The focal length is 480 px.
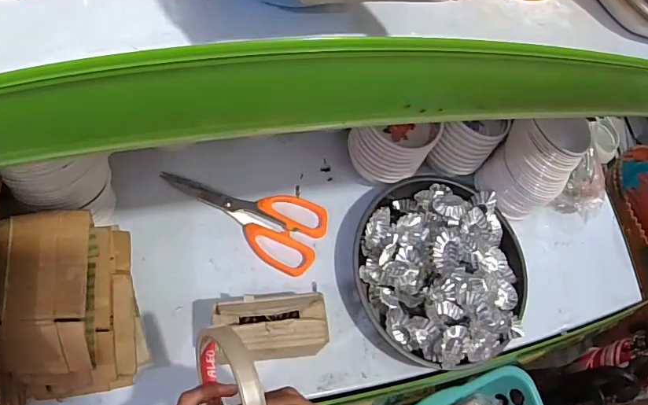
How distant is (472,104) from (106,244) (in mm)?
330

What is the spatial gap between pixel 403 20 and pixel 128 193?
1.289 feet

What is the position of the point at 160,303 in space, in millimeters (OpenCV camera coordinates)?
(-160, 101, 450)

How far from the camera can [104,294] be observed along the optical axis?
14.53 inches

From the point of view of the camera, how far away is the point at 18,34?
5.30 inches

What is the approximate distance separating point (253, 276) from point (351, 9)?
0.36m

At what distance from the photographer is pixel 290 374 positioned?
45.3 cm

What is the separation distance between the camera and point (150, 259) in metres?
0.47

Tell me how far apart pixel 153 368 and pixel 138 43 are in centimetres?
36.1

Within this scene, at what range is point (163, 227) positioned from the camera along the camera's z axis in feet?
1.58

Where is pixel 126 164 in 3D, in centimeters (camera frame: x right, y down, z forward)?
(-21.6, -4.4, 49.7)

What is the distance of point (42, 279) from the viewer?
0.33 meters

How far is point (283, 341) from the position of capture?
41.1cm

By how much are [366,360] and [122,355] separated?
24.3 cm

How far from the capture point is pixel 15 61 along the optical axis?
12.8 cm

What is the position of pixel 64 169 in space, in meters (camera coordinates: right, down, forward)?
(-0.216, -0.030, 0.361)

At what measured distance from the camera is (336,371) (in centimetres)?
46.3
